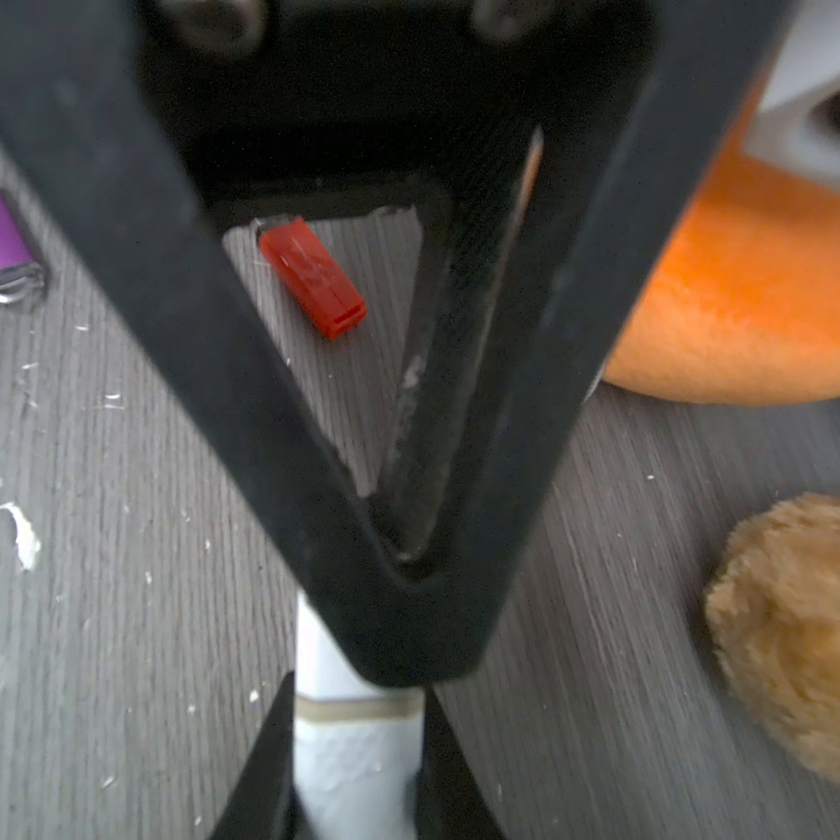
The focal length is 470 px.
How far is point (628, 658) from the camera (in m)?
0.14
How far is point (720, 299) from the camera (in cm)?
11.0
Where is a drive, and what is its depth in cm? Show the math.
Position in the image: (353, 772)
Edge pixels: (293, 715), (424, 720)
Apparent size = sqrt((424 - 293)^2 + (720 - 715)^2) = 131 px
Physical size ≈ 1.9 cm
Depth = focal length * physical size / apparent size = 470 * 1.9 / 131 = 6.8 cm
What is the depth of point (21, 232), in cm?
13.8
